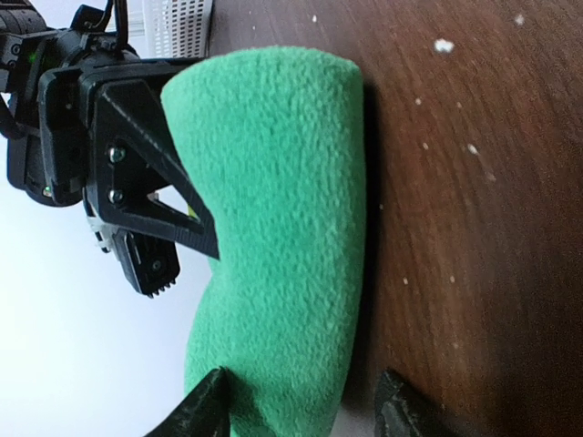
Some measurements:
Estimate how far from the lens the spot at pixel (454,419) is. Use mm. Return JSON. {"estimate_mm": 62}
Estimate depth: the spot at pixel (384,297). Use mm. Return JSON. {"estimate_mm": 89}
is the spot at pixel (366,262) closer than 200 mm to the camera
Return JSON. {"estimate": true}
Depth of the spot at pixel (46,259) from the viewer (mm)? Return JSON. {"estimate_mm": 456}
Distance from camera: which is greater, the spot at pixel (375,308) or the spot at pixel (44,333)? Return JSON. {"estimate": "spot at pixel (44,333)"}
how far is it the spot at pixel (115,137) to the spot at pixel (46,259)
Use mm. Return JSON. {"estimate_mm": 564}
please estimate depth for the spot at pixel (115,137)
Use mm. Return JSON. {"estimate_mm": 98}
